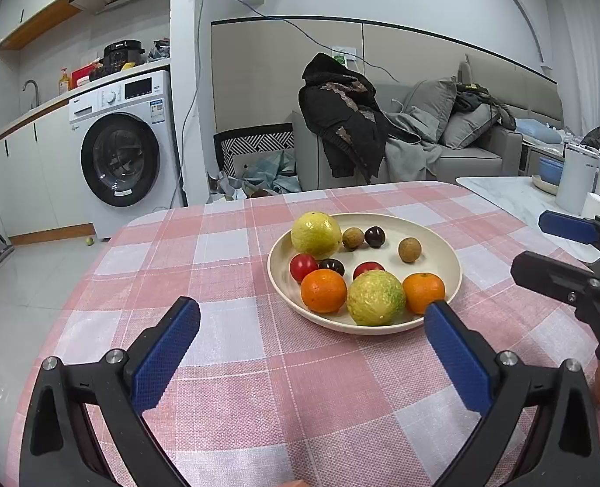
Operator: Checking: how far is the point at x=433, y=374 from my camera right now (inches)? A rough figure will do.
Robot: 7 in
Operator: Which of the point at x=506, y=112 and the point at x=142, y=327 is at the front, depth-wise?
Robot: the point at x=142, y=327
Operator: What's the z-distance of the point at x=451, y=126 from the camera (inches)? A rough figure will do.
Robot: 54 in
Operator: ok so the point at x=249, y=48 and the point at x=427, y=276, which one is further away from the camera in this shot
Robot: the point at x=249, y=48
